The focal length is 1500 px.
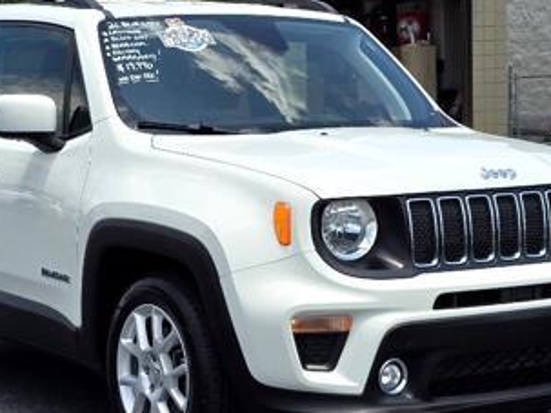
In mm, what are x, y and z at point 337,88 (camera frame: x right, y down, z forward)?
(276, -528, 6747)

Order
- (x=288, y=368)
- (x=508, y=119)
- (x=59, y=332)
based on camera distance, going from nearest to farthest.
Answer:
1. (x=288, y=368)
2. (x=59, y=332)
3. (x=508, y=119)

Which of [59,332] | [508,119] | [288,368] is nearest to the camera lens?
[288,368]

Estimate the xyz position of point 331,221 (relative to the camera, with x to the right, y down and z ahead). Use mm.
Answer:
(198, 52, 5293)

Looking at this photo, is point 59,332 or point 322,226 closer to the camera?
point 322,226

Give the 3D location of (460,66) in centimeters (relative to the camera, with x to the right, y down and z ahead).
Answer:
(354, -267, 2894)

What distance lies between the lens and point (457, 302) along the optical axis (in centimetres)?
538

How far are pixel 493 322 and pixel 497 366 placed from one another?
0.24 meters

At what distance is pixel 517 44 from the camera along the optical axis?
117 ft

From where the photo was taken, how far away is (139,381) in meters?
5.87

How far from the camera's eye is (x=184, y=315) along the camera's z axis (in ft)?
18.3

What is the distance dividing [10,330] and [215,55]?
1.55 metres

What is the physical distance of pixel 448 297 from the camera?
211 inches

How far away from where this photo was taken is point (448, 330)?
5299 mm

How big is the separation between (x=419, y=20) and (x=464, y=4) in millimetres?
1159

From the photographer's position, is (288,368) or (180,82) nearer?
(288,368)

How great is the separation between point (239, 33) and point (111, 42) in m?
0.62

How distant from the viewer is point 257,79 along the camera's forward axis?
6.53 meters

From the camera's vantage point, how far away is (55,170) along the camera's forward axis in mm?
6366

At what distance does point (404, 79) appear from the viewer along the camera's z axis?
7.14m

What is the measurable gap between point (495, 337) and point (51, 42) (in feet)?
8.33

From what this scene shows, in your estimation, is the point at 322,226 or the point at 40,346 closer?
the point at 322,226

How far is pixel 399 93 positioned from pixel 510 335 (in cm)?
186
